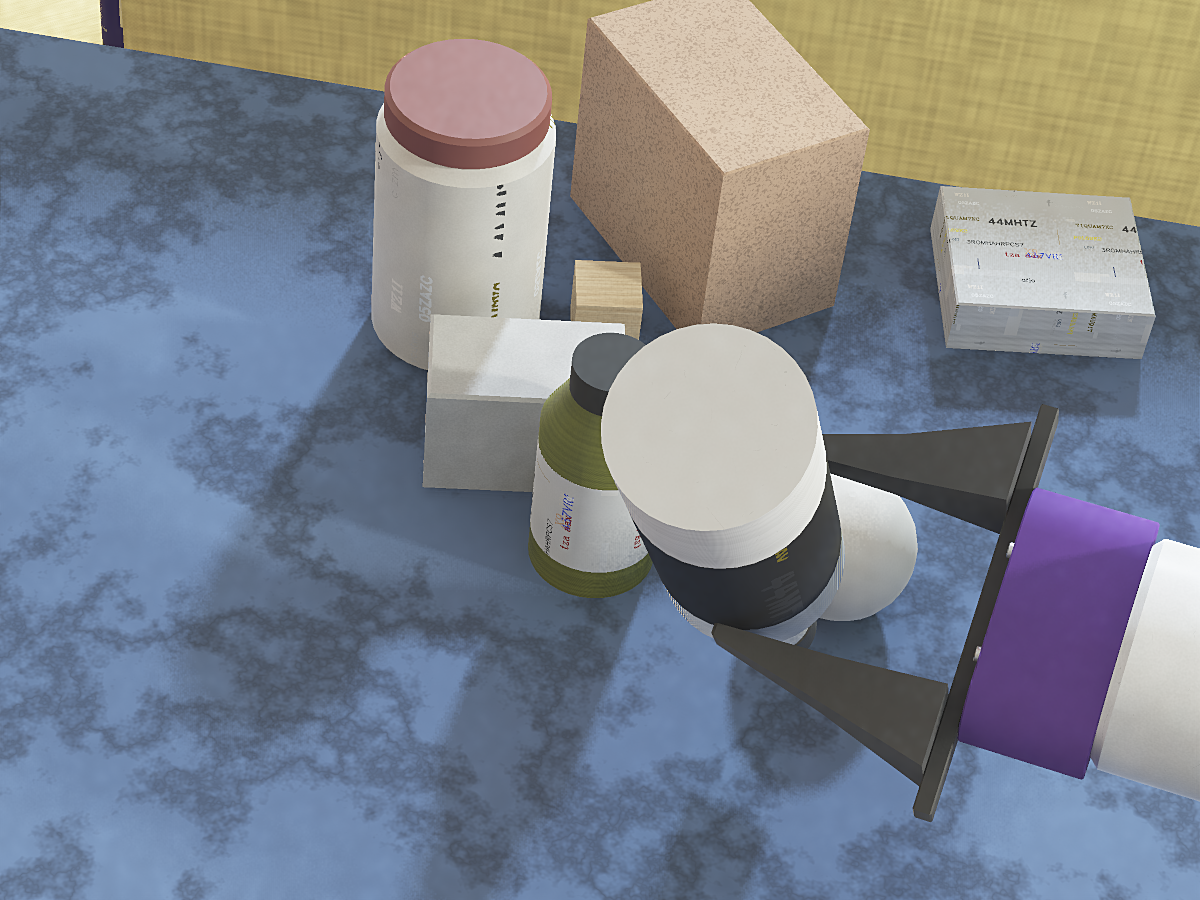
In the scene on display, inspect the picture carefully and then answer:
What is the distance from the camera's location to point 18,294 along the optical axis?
3.518 feet

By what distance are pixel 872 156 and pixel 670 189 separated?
58.6 cm

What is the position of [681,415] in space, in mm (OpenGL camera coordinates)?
(22, 10, -720)

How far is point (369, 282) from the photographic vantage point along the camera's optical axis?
3.591ft

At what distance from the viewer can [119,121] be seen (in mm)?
1152

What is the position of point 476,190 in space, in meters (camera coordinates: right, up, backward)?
(-0.046, 0.098, -0.982)

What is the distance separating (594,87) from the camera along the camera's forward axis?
3.562 ft

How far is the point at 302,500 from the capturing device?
3.307 ft

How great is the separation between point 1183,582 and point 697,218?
1.079ft

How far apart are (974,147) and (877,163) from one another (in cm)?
6.1

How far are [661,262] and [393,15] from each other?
57.0cm

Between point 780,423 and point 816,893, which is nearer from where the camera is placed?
point 780,423

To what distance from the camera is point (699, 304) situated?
1063mm

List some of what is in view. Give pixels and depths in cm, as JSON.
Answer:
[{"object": "block", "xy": [493, 396], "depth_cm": 98.2}, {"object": "bottle", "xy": [580, 484], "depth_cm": 94.2}]

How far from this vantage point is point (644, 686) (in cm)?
95.9

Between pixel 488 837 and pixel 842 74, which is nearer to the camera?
pixel 488 837

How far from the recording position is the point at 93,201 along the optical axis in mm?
1115

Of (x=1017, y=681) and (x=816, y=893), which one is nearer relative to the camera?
(x=1017, y=681)
